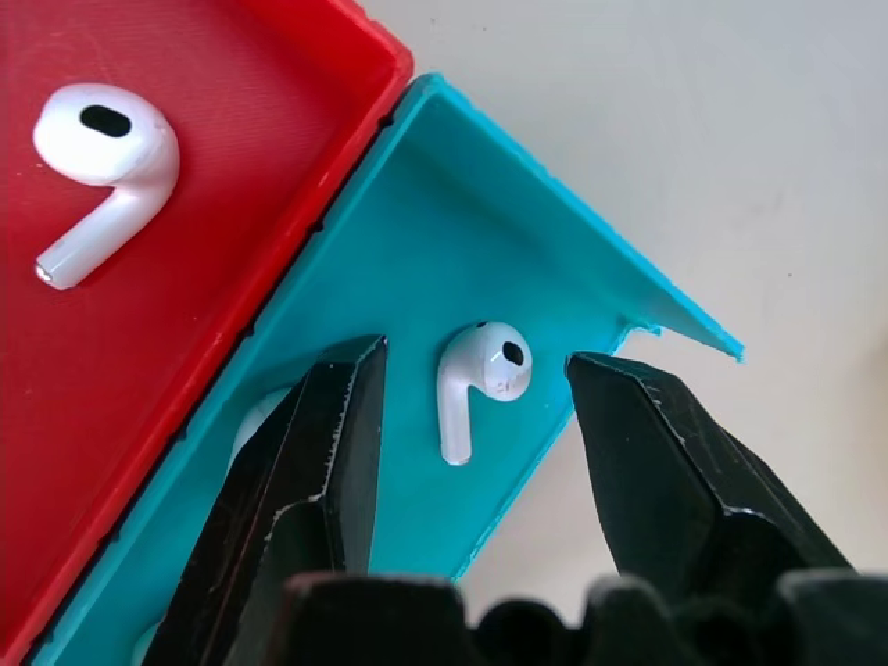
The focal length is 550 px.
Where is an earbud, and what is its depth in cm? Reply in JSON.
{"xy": [472, 382], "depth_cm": 11.1}
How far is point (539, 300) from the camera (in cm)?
12.0
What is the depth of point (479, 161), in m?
0.090
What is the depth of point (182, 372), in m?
0.090
